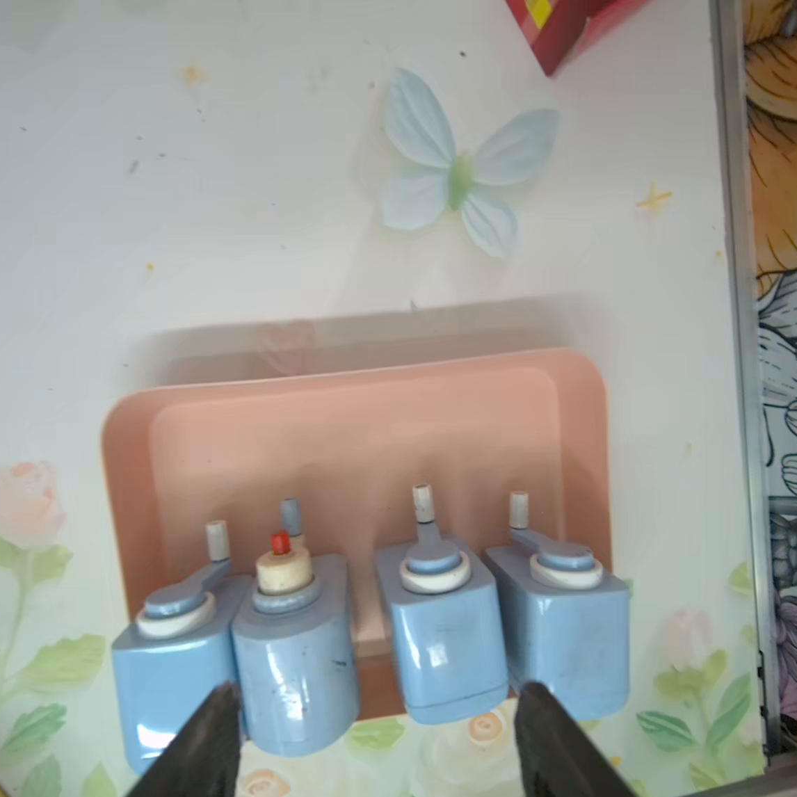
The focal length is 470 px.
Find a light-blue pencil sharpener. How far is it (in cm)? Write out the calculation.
Location: (439, 586)
Edge pixels: (386, 612), (497, 591)
Size in pixels = √((497 - 386)² + (612 - 591)²) = 113 px
Actual size ≈ 5.5 cm
Depth = focal length · actual size / size in pixels = 470 · 5.5 / 113 = 22.9 cm
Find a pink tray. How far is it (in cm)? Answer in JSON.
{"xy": [485, 427], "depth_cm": 29.5}
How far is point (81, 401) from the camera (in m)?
0.273
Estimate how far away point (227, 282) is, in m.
0.274
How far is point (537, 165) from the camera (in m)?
0.285
